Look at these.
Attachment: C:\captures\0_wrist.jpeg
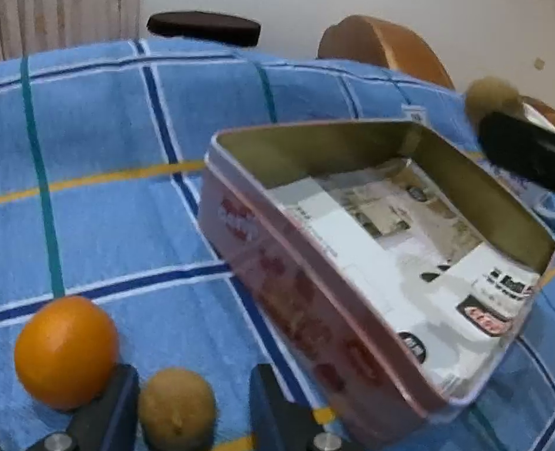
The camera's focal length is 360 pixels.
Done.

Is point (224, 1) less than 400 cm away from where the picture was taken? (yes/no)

yes

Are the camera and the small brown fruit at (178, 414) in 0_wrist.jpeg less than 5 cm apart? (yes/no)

no

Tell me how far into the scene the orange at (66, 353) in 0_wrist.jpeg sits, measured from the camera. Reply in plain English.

The range from the camera to the orange at (66, 353) in 0_wrist.jpeg is 8.6 cm.

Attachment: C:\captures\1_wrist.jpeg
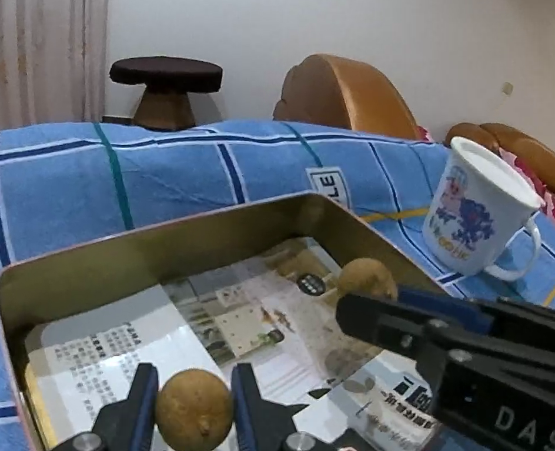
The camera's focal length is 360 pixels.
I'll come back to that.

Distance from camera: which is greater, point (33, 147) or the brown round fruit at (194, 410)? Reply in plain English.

In this photo, of point (33, 147) and the brown round fruit at (194, 410), the more distant one is point (33, 147).

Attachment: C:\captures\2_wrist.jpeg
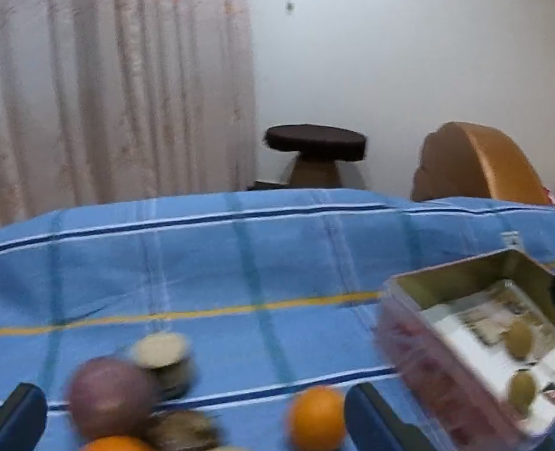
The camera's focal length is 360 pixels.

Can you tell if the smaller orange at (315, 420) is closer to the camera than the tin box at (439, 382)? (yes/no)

yes

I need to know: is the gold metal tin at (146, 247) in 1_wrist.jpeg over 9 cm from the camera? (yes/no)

yes

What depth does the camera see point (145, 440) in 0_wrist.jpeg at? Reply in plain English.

Along the camera's viewing axis, point (145, 440) in 0_wrist.jpeg is 9.6 cm out.

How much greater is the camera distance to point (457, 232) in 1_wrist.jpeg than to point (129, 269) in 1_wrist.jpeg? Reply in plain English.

The extra depth of point (457, 232) in 1_wrist.jpeg over point (129, 269) in 1_wrist.jpeg is 12.1 cm.

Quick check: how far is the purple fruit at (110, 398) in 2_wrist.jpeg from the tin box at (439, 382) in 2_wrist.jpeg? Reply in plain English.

The estimated distance from the tin box at (439, 382) in 2_wrist.jpeg to the purple fruit at (110, 398) in 2_wrist.jpeg is 18.3 cm.

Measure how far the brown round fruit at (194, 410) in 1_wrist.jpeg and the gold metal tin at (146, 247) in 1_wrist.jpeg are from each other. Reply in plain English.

Measured point to point, the brown round fruit at (194, 410) in 1_wrist.jpeg and the gold metal tin at (146, 247) in 1_wrist.jpeg are 9.7 cm apart.

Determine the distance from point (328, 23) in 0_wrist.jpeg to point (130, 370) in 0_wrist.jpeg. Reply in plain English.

The straight-line distance between point (328, 23) in 0_wrist.jpeg and point (130, 370) in 0_wrist.jpeg is 250.2 cm.

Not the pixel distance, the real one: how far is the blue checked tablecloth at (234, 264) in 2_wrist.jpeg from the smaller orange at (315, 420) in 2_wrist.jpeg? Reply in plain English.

The estimated distance from the smaller orange at (315, 420) in 2_wrist.jpeg to the blue checked tablecloth at (234, 264) in 2_wrist.jpeg is 15.2 cm.

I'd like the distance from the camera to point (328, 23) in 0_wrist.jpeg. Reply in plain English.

The distance from the camera to point (328, 23) in 0_wrist.jpeg is 212.9 cm.

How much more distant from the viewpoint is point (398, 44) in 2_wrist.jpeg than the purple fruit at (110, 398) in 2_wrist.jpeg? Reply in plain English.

The distance from the camera to point (398, 44) in 2_wrist.jpeg minus the distance to the purple fruit at (110, 398) in 2_wrist.jpeg comes out to 199.5 cm.

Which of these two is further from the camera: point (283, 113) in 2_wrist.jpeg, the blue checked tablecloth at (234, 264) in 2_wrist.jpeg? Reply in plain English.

Ranking point (283, 113) in 2_wrist.jpeg and the blue checked tablecloth at (234, 264) in 2_wrist.jpeg by depth, the farther comes out as point (283, 113) in 2_wrist.jpeg.

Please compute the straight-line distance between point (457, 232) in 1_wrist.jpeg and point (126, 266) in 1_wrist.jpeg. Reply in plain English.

The estimated distance from point (126, 266) in 1_wrist.jpeg to point (457, 232) in 1_wrist.jpeg is 26.3 cm.

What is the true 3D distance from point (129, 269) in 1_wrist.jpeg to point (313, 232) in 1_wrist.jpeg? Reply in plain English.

The Euclidean distance from point (129, 269) in 1_wrist.jpeg to point (313, 232) in 1_wrist.jpeg measures 13.1 cm.

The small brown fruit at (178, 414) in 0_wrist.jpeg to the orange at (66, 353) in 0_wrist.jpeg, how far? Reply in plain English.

The actual distance between the small brown fruit at (178, 414) in 0_wrist.jpeg and the orange at (66, 353) in 0_wrist.jpeg is close to 3.8 cm.

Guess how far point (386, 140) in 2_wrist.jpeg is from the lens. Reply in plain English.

The camera depth at point (386, 140) in 2_wrist.jpeg is 241.5 cm.

